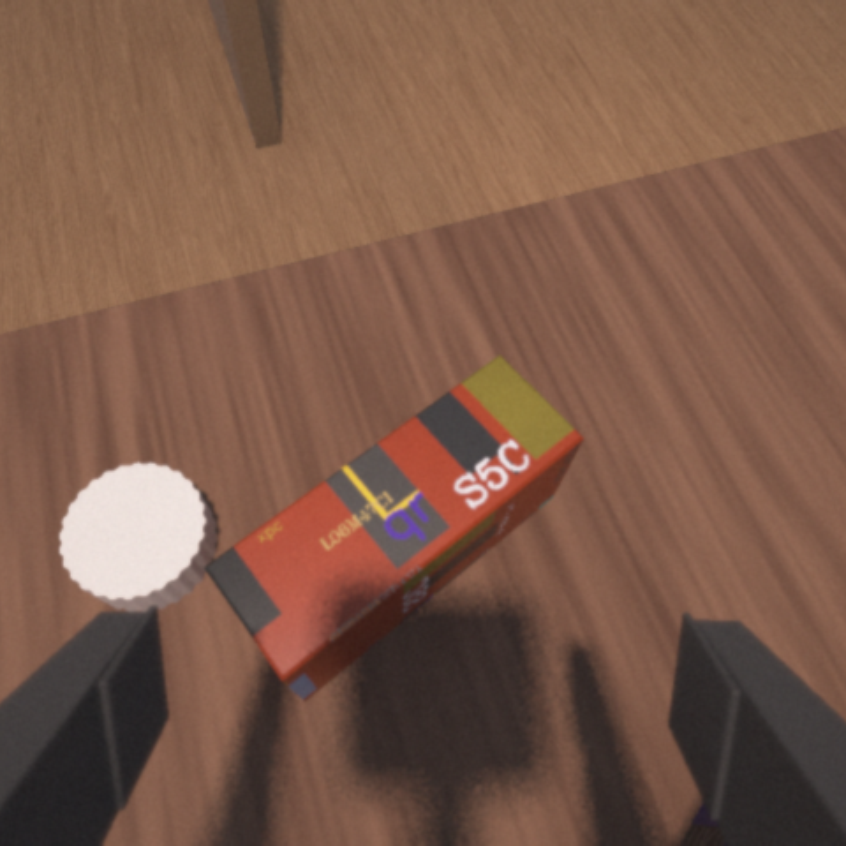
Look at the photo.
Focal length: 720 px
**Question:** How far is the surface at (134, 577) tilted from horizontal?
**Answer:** About 0°

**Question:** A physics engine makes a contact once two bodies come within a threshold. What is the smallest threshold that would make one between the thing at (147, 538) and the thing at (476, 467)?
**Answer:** About 13 mm

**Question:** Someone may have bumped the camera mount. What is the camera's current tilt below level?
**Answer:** About 63°

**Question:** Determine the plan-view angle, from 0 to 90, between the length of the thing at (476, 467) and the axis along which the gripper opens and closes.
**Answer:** About 40°

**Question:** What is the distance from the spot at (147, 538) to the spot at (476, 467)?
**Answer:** About 87 mm

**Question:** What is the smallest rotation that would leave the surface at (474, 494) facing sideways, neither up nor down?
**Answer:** About 90°

